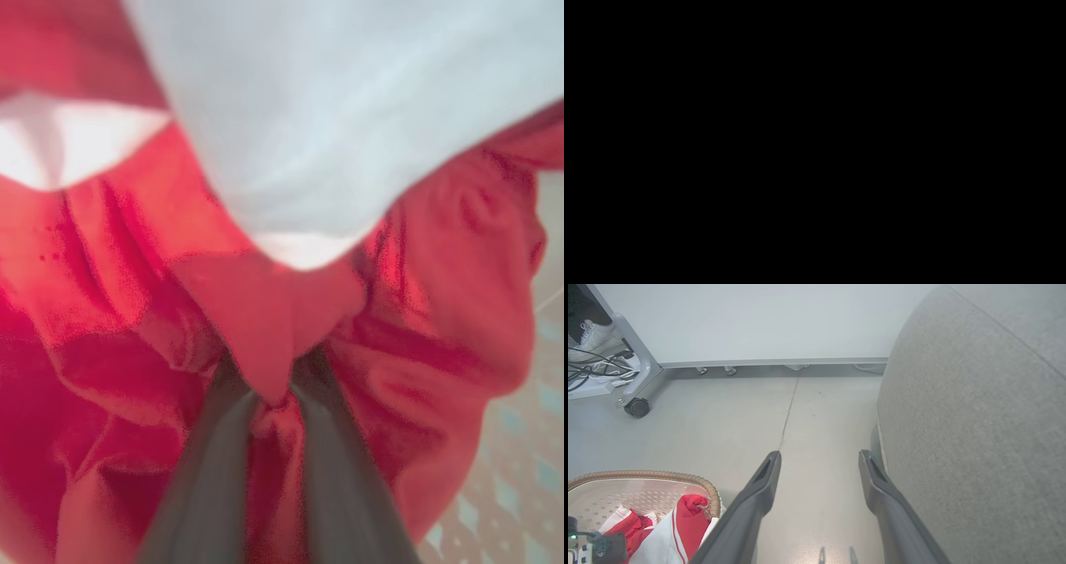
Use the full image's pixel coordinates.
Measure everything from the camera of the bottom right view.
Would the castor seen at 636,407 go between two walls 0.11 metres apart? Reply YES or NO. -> YES
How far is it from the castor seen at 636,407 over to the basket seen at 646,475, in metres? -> around 0.425 metres
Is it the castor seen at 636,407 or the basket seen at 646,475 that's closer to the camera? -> the basket
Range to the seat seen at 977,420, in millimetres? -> around 123 millimetres
